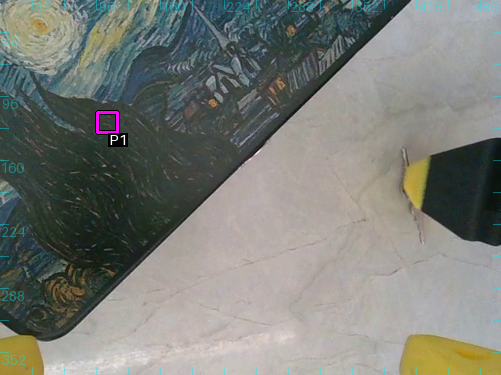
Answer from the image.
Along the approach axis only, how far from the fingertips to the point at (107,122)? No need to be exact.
Roughly 0.08 m.
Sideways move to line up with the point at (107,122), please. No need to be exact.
Around 0.04 m to the left.
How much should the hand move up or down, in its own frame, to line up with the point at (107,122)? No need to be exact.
0.04 m up.
